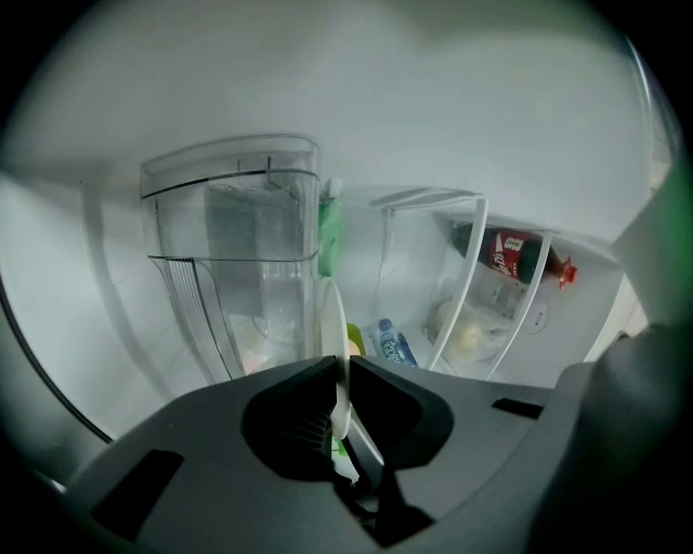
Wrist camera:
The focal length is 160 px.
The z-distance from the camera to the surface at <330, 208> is 26.9 centimeters.
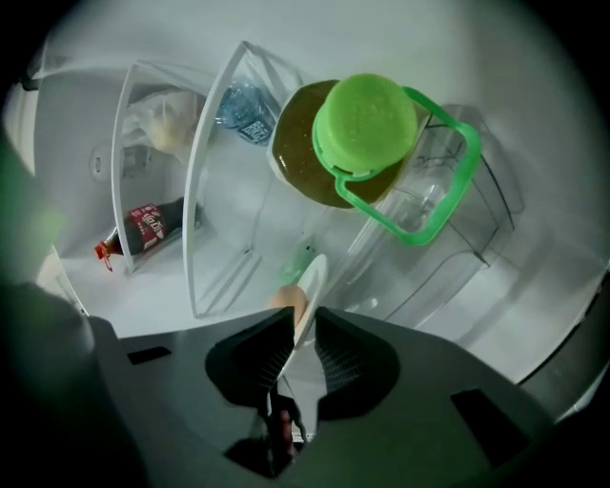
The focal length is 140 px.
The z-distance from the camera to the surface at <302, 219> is 41.3 centimeters.
